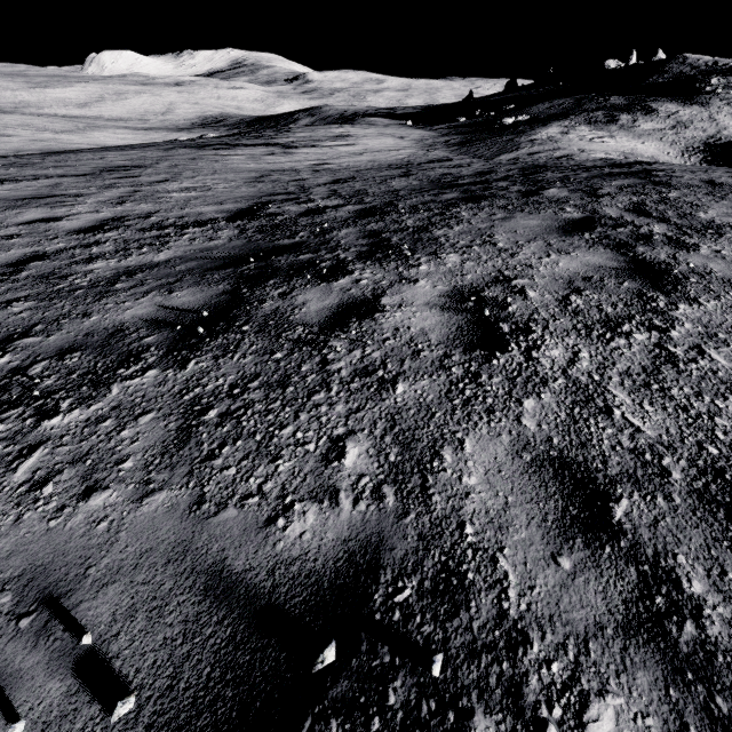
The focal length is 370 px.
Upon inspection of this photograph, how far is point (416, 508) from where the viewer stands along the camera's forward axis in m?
1.57

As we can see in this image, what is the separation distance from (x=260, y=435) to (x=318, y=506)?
0.55m

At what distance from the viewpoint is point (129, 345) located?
271cm

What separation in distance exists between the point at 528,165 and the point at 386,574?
13264 mm

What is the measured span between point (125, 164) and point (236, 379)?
11.9 meters

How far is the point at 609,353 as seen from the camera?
247cm

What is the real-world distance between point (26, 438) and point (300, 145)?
18194 mm

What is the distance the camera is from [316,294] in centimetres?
327

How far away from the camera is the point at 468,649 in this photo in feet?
3.85

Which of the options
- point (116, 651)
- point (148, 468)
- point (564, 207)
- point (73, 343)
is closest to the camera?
point (116, 651)

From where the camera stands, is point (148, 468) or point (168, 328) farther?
point (168, 328)

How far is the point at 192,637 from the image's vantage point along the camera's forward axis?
1.21m

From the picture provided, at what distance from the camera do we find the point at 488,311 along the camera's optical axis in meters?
2.94

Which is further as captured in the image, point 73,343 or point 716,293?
point 716,293

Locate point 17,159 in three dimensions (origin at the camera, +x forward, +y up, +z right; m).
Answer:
(10.45, 5.90, -9.95)

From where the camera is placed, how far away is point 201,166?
10.9 meters

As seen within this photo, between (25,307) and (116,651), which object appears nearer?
(116,651)

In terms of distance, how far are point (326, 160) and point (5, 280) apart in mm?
12012

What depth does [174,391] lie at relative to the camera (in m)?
2.25

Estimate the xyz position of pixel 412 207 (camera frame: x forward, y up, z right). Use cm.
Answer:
(636, 275, 80)

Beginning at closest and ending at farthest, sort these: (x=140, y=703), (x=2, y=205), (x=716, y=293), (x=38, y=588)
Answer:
(x=140, y=703)
(x=38, y=588)
(x=716, y=293)
(x=2, y=205)

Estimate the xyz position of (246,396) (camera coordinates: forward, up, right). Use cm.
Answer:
(219, -18, -71)

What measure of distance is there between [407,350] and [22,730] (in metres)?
2.25
